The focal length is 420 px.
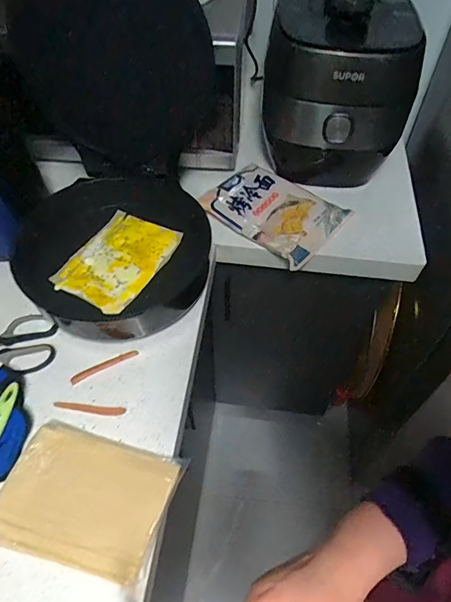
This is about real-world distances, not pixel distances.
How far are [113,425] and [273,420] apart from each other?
977mm

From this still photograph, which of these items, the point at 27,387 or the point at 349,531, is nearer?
the point at 349,531

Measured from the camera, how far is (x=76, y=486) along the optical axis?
0.52 m

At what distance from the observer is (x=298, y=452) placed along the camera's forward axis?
57.72 inches

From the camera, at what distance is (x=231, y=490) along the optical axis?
139.6 centimetres

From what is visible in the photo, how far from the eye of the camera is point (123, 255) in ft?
2.31

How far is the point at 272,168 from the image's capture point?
3.147ft

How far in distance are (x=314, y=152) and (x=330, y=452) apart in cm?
106.5

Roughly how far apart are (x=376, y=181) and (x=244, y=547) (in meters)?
1.17

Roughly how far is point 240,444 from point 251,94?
1.10 meters

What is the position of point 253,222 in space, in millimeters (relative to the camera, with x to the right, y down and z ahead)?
(54, -152, 819)

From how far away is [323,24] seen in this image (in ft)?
2.81

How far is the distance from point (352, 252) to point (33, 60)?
0.67 metres

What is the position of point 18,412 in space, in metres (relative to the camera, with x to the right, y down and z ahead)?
(-0.273, 0.148, 0.562)

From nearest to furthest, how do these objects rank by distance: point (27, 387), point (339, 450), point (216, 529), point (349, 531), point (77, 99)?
1. point (349, 531)
2. point (27, 387)
3. point (77, 99)
4. point (216, 529)
5. point (339, 450)

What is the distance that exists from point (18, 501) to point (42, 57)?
715 mm

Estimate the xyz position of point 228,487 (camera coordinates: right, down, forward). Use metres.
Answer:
(0.012, 0.630, 1.398)

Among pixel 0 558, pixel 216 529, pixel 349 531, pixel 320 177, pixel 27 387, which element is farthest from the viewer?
pixel 216 529

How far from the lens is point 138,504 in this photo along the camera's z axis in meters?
0.51

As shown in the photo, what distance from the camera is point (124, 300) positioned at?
25.57 inches

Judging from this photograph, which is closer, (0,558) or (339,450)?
(0,558)

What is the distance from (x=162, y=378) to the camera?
0.62 metres

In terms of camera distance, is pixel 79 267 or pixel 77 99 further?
pixel 77 99
